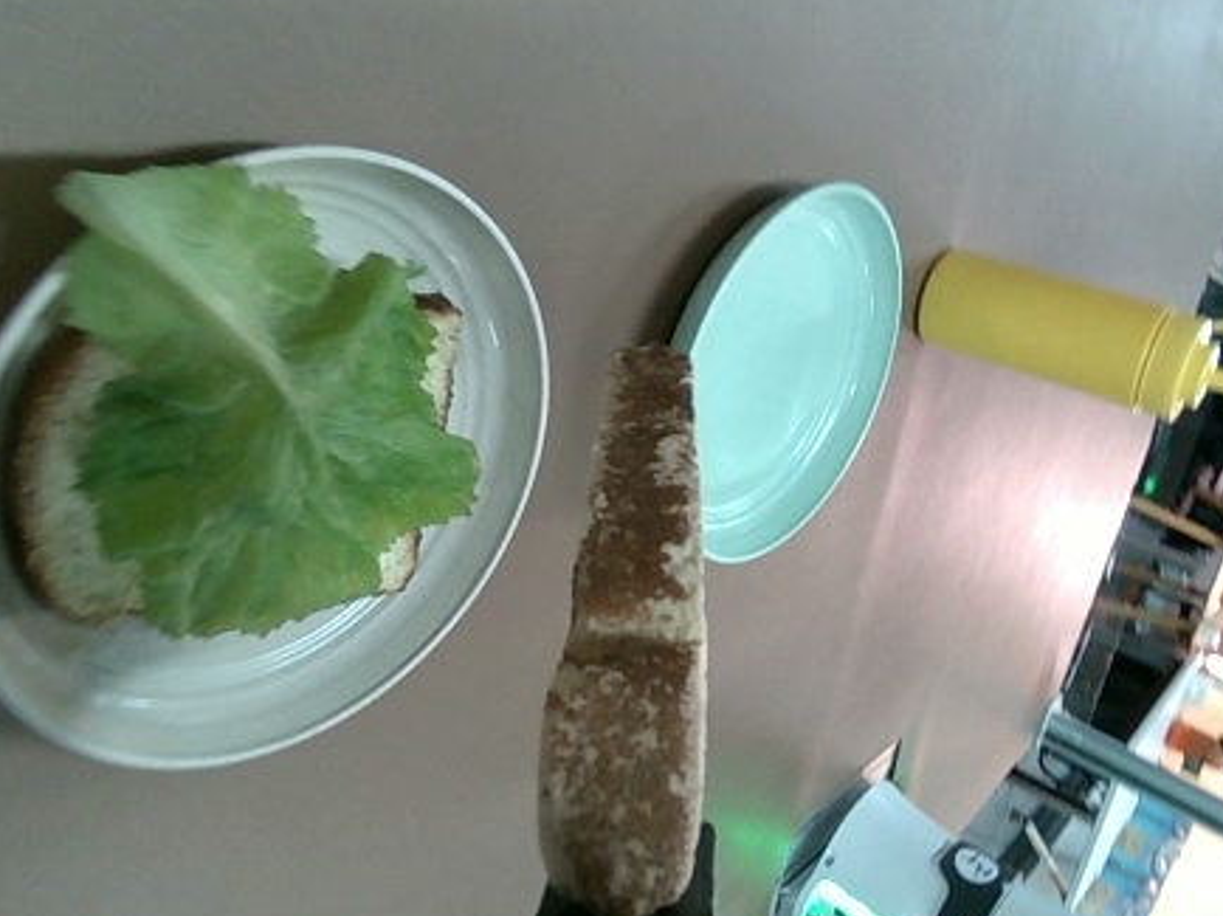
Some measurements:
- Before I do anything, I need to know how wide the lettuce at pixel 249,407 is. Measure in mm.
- 96 millimeters
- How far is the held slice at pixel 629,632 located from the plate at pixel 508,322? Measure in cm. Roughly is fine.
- 27 centimeters
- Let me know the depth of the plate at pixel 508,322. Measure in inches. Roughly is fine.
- 16 inches
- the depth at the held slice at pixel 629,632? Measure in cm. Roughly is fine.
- 14 centimeters
